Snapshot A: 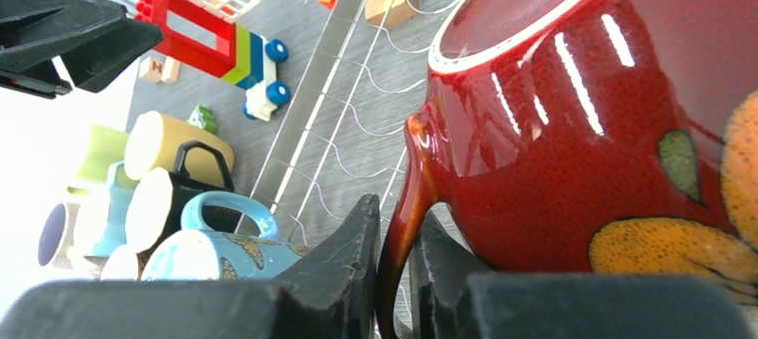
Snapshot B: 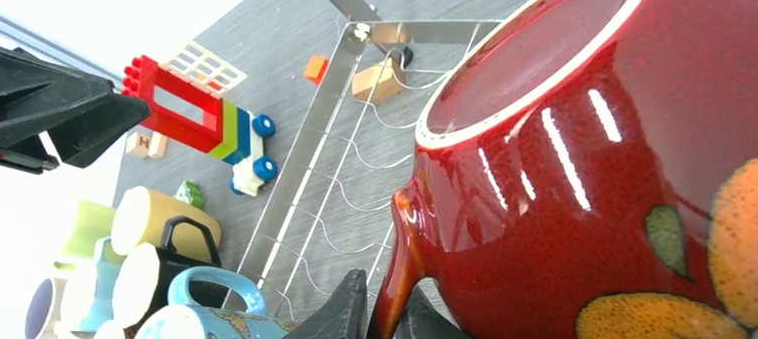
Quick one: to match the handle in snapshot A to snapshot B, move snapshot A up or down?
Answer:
down
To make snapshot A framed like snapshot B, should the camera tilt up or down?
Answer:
up
